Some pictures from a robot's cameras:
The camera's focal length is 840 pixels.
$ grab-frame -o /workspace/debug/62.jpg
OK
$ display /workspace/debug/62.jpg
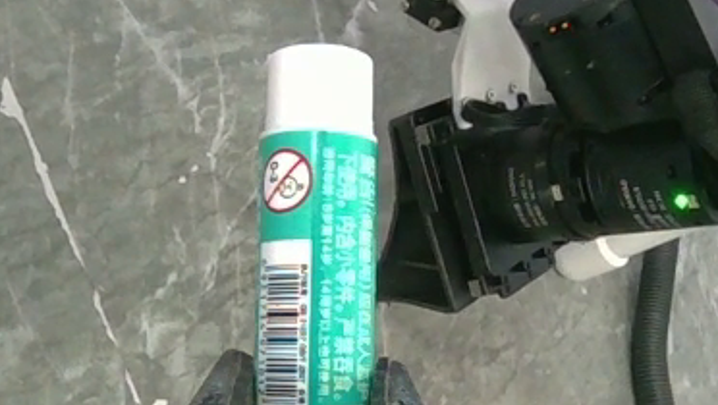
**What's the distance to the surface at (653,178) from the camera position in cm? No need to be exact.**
approx. 33 centimetres

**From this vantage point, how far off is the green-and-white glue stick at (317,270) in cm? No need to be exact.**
approx. 13 centimetres

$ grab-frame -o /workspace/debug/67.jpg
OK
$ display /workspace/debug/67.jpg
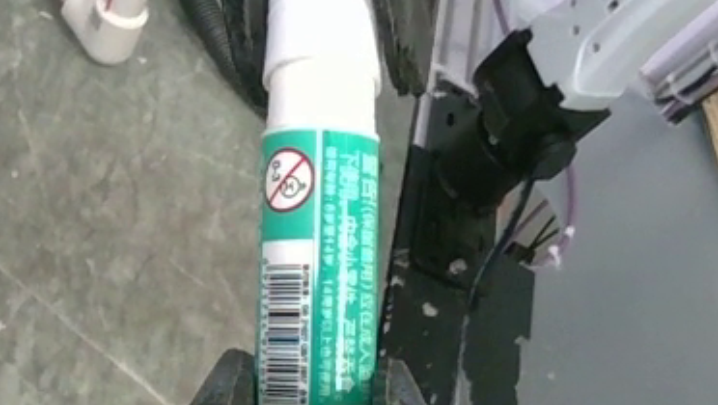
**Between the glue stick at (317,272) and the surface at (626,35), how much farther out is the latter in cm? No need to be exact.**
approx. 39 centimetres

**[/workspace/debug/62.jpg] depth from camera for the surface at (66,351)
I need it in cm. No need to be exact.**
approx. 38 centimetres

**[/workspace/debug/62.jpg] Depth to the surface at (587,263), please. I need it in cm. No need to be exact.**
approx. 57 centimetres

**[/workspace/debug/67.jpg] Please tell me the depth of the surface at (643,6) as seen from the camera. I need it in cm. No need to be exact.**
approx. 50 centimetres

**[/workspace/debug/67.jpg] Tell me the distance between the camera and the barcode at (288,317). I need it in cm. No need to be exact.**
approx. 13 centimetres

